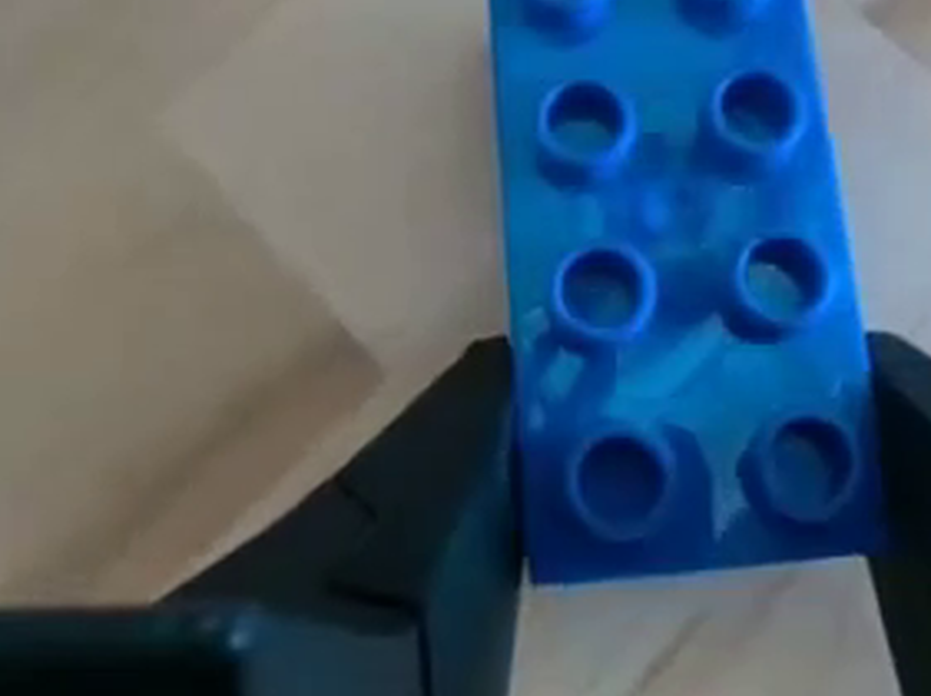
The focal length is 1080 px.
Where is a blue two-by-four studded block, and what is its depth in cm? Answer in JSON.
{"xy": [700, 462], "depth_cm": 8.9}
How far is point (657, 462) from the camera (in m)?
0.09
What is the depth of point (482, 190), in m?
0.12
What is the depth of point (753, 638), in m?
0.11
